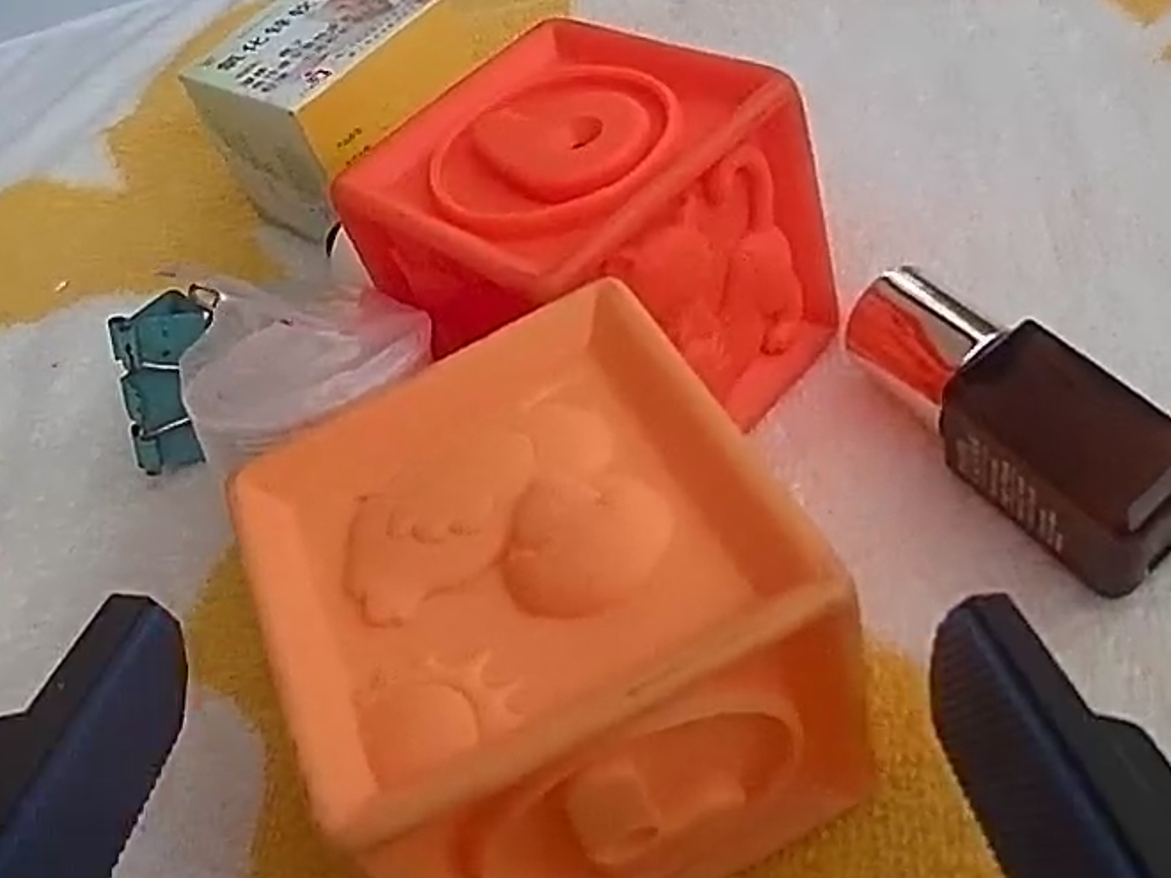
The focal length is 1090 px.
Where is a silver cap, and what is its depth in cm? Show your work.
Position in the image: (918, 336)
Edge pixels: (880, 378), (947, 291)
Span in pixels = sqrt((947 - 880)^2 + (378 - 291)^2) = 110 px
Real span: about 1.7 cm
Distance from the camera = focal length * real span / span in pixels = 1090 * 1.7 / 110 = 16.8 cm
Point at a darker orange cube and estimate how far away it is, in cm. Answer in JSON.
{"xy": [591, 188], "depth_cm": 14.9}
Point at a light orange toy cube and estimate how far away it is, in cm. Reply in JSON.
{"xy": [554, 616], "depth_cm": 10.3}
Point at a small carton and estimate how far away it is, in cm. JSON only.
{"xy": [307, 94], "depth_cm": 20.6}
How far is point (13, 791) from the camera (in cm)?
7.6
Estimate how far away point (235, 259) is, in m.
0.253
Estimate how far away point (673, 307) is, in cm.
15.3
